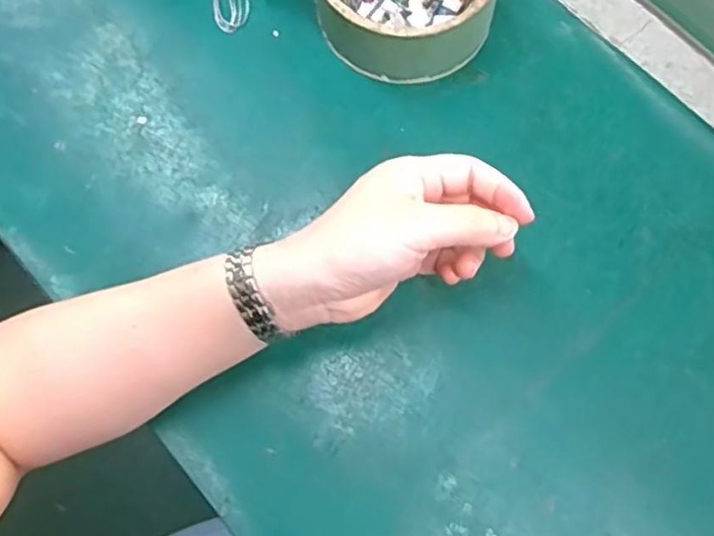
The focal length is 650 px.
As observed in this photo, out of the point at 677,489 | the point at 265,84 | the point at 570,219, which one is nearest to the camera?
the point at 677,489

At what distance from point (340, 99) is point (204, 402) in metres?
0.22

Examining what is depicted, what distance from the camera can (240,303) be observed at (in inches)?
12.84

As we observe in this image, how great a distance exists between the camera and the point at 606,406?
378mm

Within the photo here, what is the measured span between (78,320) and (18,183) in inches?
5.71

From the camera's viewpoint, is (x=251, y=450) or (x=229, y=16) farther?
(x=229, y=16)

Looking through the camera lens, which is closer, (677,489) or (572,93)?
(677,489)

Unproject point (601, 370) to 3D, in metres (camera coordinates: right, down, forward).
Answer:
(0.149, 0.062, 0.384)

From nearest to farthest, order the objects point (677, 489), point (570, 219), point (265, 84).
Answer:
point (677, 489), point (570, 219), point (265, 84)

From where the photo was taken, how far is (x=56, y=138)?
44.4 cm

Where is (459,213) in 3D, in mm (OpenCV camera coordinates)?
(51, -27, 318)

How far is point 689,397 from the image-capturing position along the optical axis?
377 millimetres

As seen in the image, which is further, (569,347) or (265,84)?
(265,84)

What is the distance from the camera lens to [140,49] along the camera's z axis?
0.46m

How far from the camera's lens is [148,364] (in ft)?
1.10

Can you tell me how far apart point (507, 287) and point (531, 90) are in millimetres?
142

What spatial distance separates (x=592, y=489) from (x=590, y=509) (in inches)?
0.43

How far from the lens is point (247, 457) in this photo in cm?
37.7

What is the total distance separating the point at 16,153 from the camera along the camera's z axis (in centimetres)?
44.2

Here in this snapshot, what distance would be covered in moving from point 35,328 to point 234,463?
0.423 ft

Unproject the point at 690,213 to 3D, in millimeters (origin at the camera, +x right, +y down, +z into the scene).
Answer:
(217, -35, 407)

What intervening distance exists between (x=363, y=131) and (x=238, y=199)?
0.308 ft

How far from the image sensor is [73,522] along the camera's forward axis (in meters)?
1.09
